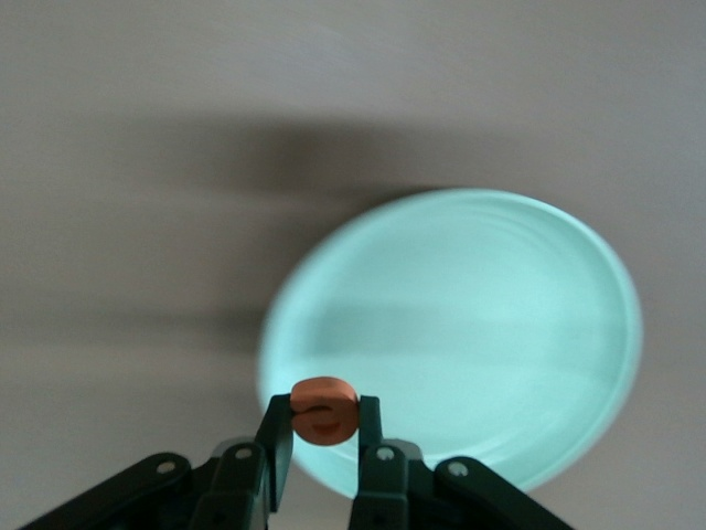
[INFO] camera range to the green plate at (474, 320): 9.4 in
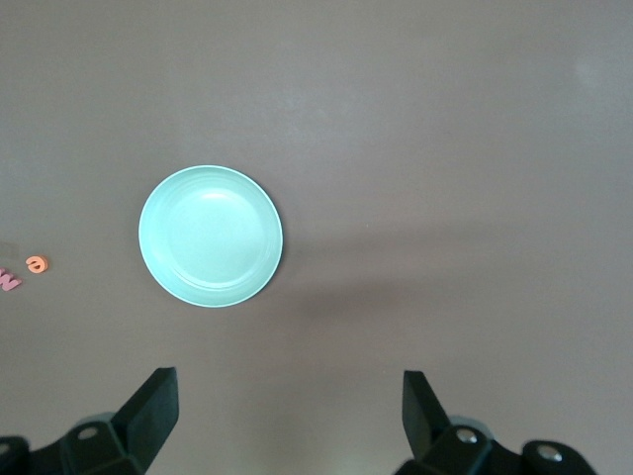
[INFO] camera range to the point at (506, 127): 20.5 in
